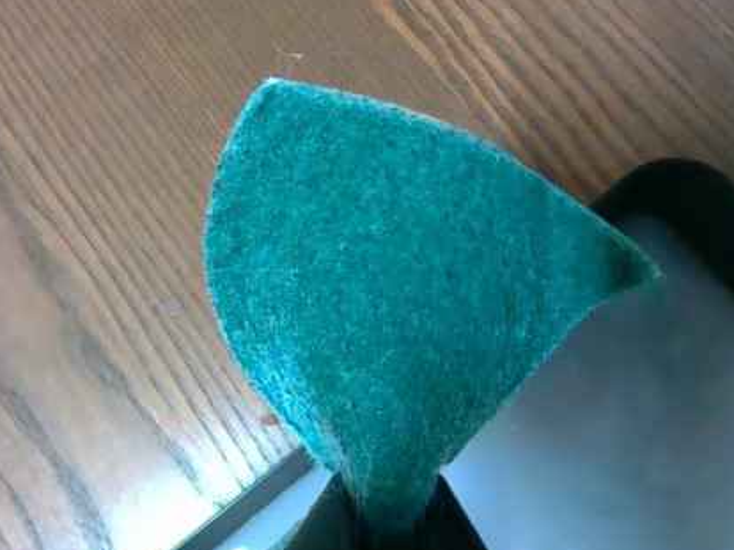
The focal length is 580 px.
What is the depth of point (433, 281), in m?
0.083
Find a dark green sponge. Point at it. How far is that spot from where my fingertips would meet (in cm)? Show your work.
Where the fingertips would meet: pixel (381, 504), depth: about 9.5 cm
Dark green sponge: pixel (412, 267), depth: about 8.4 cm
Ahead = object depth - fingertip depth = 8.4 - 9.5 = -1.1 cm
Right of the fingertips: about 0.5 cm
Down from the fingertips: about -3.9 cm
Distance = sqrt(ahead^2 + right^2 + down^2) = sqrt((-1.1)^2 + 0.5^2 + (-3.9)^2) = 4.1 cm
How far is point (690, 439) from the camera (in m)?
0.218
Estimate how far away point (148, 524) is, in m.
0.231
